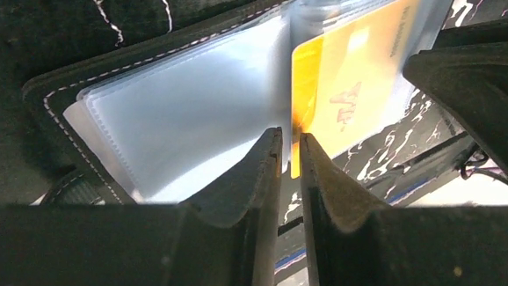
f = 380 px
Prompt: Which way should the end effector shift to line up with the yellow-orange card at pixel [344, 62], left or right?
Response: right

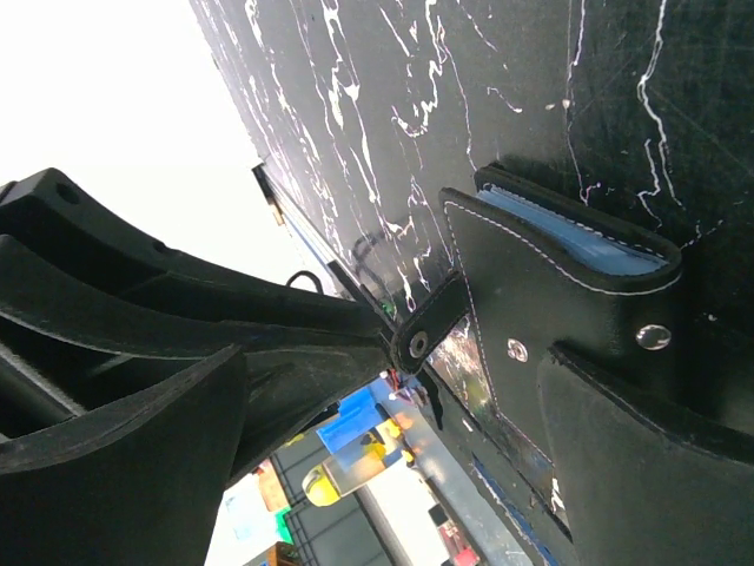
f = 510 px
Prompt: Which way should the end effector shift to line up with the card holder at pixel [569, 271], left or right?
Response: right

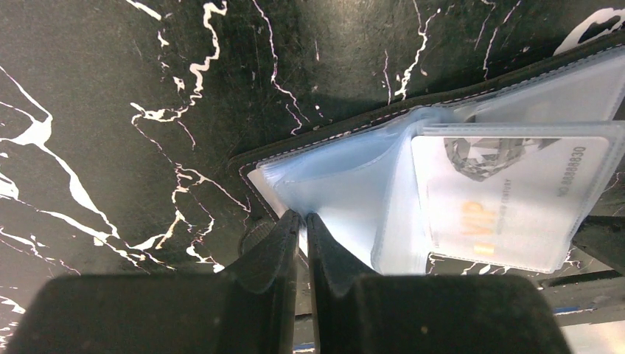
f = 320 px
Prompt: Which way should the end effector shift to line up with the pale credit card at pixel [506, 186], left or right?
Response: right

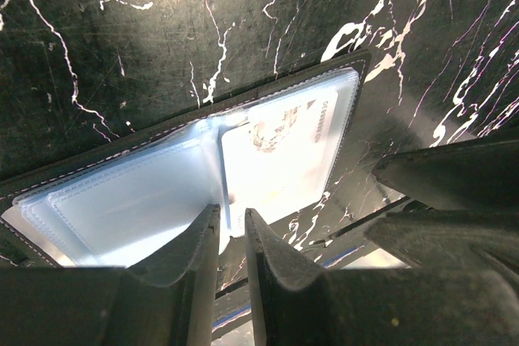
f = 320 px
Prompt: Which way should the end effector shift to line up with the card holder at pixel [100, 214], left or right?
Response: left

